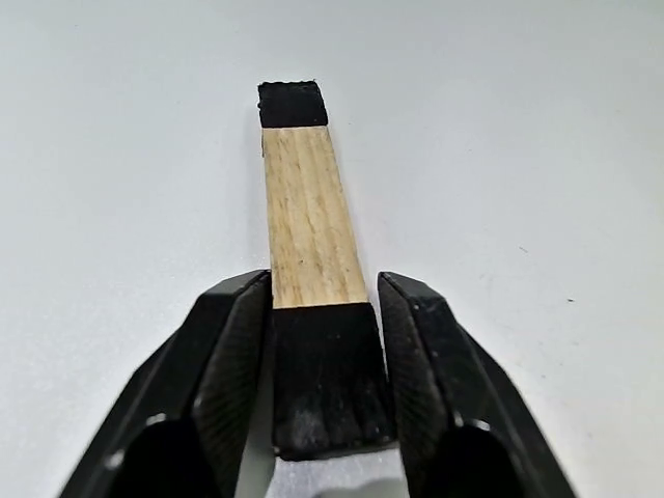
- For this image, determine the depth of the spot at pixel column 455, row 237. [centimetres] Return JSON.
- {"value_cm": 11.9}
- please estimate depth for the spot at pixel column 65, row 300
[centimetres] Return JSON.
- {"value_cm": 10.0}
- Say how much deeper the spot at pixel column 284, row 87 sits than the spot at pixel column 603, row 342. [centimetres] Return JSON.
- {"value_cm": 2.2}
